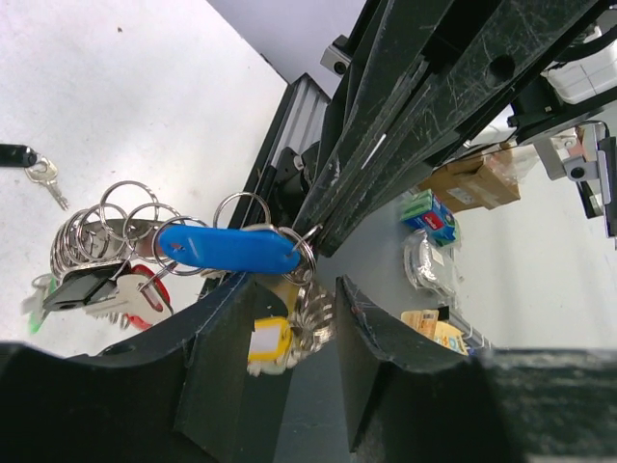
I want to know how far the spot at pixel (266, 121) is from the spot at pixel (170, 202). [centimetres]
about 25.1 centimetres
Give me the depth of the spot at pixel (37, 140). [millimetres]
about 365 millimetres
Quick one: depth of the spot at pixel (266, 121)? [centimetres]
about 62.6 centimetres
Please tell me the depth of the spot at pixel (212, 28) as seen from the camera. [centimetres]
about 59.9 centimetres
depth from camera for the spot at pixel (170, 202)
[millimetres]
about 449 millimetres
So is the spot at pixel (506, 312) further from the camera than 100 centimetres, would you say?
yes
